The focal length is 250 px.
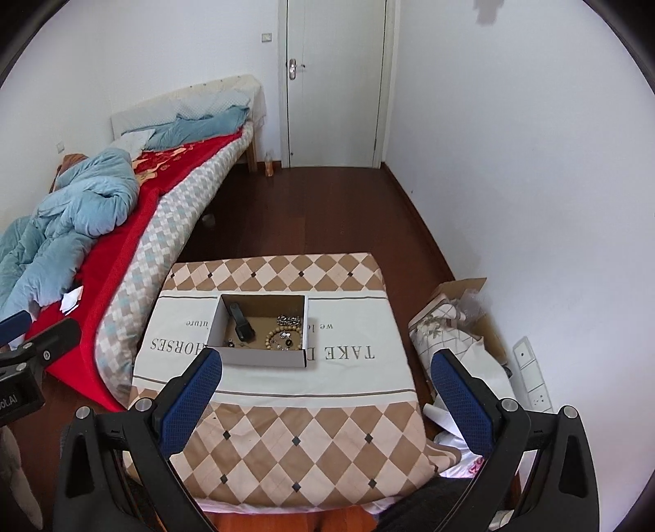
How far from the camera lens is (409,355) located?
3.077 feet

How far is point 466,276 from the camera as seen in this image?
1.035m

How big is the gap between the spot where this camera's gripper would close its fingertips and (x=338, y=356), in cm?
36.3

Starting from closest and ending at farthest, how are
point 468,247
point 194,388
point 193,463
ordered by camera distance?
point 194,388 → point 193,463 → point 468,247

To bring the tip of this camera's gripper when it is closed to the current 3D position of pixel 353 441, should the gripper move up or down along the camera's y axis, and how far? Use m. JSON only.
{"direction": "down", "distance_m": 0.237}

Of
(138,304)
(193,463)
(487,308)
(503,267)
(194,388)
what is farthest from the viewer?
(487,308)

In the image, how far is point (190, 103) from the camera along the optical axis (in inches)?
60.55

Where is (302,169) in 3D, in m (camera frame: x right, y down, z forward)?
(-0.213, -1.012, 2.195)

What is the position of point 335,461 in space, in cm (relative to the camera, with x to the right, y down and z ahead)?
(1.5, 29.8, 33.3)

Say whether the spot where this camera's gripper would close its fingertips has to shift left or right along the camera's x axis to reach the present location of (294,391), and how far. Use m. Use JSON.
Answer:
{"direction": "left", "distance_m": 0.056}

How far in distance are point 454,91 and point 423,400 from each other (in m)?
1.401

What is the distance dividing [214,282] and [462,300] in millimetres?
834

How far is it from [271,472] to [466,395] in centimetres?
38.7

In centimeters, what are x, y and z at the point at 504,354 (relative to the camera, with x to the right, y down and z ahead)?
(64.3, 27.5, 71.3)

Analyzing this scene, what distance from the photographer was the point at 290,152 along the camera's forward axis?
211.4cm

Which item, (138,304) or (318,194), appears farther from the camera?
(318,194)

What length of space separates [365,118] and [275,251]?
1510mm

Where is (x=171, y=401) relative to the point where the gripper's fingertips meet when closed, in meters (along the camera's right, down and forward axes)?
(-0.054, 0.006, -0.062)

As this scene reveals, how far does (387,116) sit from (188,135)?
1682 millimetres

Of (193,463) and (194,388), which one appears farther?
(193,463)

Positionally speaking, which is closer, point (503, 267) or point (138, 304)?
point (138, 304)

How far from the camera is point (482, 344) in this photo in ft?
2.562

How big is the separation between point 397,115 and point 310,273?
5.933 ft

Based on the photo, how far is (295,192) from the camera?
1861mm

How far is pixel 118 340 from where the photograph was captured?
0.454 metres

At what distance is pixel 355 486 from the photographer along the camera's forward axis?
0.985ft

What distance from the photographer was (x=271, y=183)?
1.981 m
